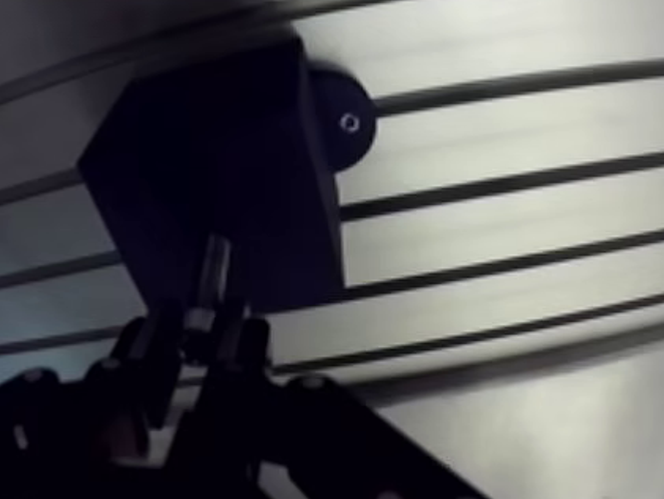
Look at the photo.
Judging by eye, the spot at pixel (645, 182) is 276 mm from the camera.
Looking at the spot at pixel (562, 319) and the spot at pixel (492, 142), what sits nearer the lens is the spot at pixel (492, 142).
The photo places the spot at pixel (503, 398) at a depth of 355 mm.
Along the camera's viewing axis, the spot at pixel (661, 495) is 464 mm out.
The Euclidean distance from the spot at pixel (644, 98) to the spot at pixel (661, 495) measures 398 mm.
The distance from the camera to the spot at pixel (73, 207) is 273 mm.
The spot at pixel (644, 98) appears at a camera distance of 248 mm.
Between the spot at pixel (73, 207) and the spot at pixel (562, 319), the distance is 275 mm.
